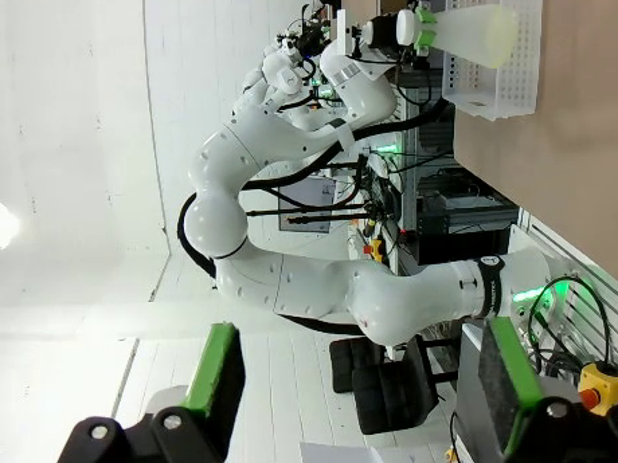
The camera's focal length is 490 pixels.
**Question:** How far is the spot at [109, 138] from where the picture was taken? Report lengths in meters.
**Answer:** It's 4.236 m away.

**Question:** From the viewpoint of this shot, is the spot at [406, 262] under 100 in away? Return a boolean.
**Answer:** True

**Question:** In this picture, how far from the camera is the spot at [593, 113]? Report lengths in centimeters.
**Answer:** About 51.5 cm.

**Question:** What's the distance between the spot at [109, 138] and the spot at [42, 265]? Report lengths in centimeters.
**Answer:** Just about 142.1 cm.

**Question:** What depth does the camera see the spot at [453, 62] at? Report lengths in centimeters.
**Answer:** I'd say 79.2 cm.

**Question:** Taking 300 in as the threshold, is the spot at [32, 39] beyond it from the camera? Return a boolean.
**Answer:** False

